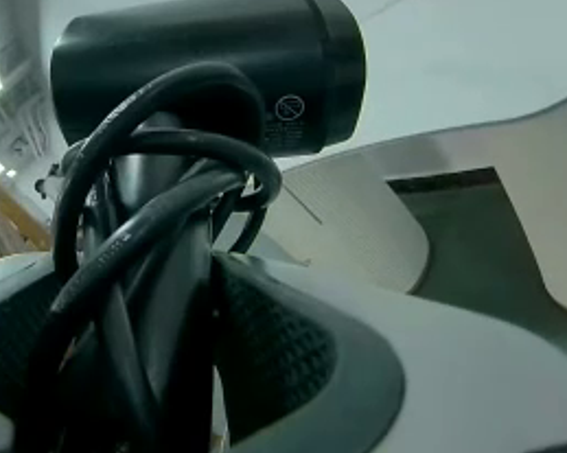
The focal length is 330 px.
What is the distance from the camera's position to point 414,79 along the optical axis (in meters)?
0.58

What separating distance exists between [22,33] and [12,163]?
226.6 centimetres

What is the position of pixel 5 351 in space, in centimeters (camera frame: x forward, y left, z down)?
(7.2, 6.7, 4.0)

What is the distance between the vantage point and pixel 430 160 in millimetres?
1313

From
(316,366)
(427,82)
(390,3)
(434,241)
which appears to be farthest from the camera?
(434,241)

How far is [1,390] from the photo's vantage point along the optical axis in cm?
7.0

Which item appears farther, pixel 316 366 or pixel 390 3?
pixel 390 3

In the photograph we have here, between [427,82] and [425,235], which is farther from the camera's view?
[425,235]

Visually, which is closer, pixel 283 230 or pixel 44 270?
pixel 44 270

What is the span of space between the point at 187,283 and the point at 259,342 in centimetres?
2.8

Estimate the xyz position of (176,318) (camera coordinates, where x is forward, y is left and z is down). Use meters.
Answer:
(0.103, 0.030, 0.029)

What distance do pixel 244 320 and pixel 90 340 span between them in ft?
0.15

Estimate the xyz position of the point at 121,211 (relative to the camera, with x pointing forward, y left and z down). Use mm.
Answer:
(95, 48, -2)

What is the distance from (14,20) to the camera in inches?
76.88

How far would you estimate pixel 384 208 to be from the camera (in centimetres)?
113.2

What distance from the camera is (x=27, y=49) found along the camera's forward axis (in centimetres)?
256.0

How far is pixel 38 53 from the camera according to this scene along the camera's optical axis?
2.51 meters

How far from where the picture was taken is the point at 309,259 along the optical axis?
3.789 ft

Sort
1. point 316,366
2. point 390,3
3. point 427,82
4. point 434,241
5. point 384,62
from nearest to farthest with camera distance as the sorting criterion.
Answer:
point 316,366, point 427,82, point 384,62, point 390,3, point 434,241

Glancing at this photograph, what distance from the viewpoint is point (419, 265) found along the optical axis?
1.24 m

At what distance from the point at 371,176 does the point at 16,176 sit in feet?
16.09

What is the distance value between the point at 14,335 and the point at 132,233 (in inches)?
1.76

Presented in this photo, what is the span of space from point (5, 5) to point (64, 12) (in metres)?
0.93
